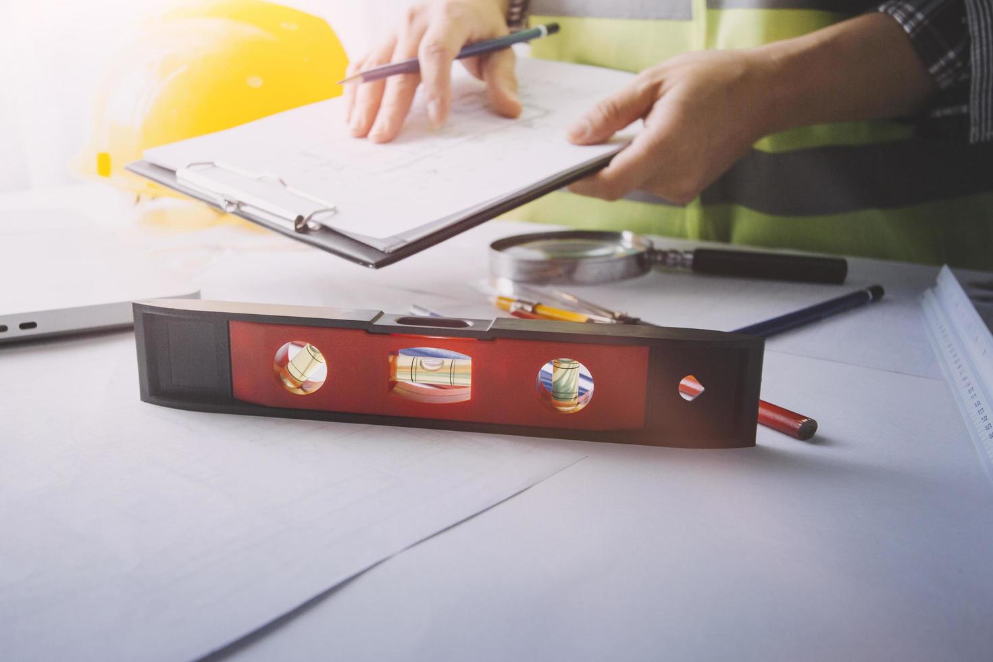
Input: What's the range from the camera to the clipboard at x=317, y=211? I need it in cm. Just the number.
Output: 60.9
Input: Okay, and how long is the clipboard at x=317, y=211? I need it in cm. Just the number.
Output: 25.1
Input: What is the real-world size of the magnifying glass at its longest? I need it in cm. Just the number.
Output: 21.0
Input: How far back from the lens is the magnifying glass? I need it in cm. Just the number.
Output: 70.1
